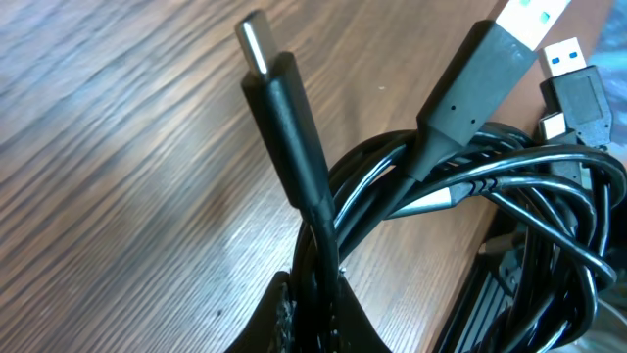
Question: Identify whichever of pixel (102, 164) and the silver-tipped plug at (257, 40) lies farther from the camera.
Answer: Pixel (102, 164).

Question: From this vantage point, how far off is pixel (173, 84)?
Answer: 0.167 meters.

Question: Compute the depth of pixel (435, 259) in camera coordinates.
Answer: 0.310 meters.

